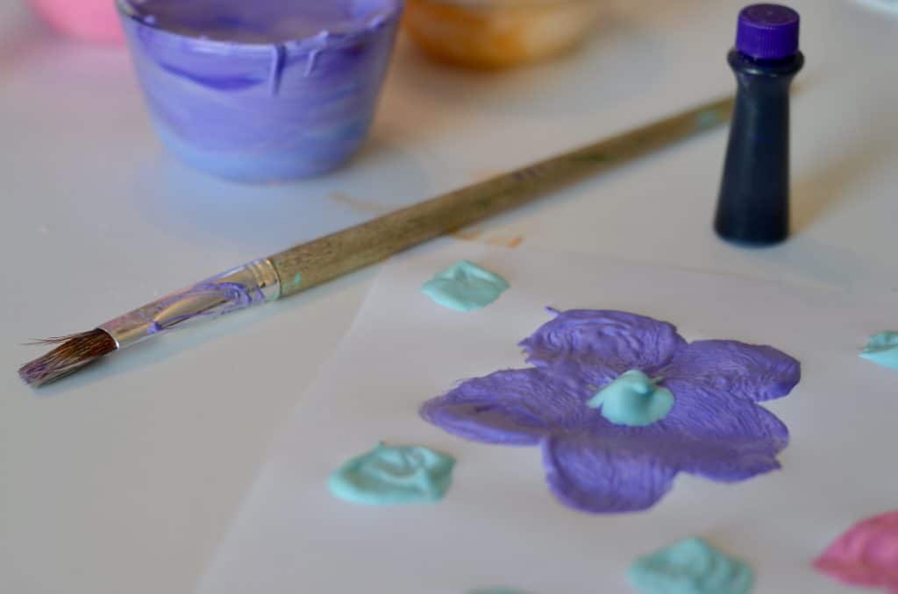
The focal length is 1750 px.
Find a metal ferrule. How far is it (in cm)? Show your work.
Position in the image: (198, 303)
Edge pixels: (109, 334), (275, 274)
Size in the image = √((275 − 109)² + (334 − 274)²) = 177 px
Real size ≈ 4.1 cm
Depth = focal length × real size / size in the image = 1750 × 4.1 / 177 = 40.5 cm
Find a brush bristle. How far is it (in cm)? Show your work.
Position in the image: (67, 357)
Edge pixels: (20, 377), (111, 336)
Size in the image = √((111 − 20)² + (377 − 336)²) = 100 px
Real size ≈ 2.2 cm
Depth = focal length × real size / size in the image = 1750 × 2.2 / 100 = 38.5 cm
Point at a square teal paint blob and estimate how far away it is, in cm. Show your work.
Position in the image: (394, 477)
Edge pixels: (328, 483), (452, 471)
Size in the image = √((452 − 328)² + (483 − 471)²) = 125 px
Real size ≈ 2.5 cm
Depth = focal length × real size / size in the image = 1750 × 2.5 / 125 = 35.0 cm
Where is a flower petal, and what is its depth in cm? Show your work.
Position in the image: (512, 406)
Edge pixels: (422, 414), (591, 395)
Size in the image = √((591 − 422)² + (414 − 395)²) = 170 px
Real size ≈ 3.7 cm
Depth = focal length × real size / size in the image = 1750 × 3.7 / 170 = 38.1 cm
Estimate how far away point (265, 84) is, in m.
0.437
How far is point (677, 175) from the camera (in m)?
0.475
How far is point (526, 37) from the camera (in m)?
0.526
